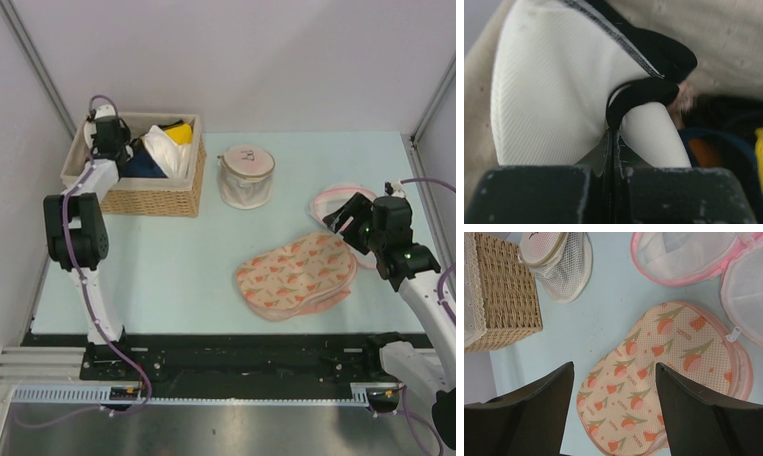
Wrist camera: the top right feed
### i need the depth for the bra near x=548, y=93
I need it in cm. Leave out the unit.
11

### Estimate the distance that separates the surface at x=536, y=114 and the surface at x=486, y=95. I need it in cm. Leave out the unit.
4

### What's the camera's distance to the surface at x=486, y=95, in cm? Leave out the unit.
12

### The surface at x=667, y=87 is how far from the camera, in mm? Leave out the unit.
141

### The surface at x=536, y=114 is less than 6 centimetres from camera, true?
No

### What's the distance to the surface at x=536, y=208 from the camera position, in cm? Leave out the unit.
3

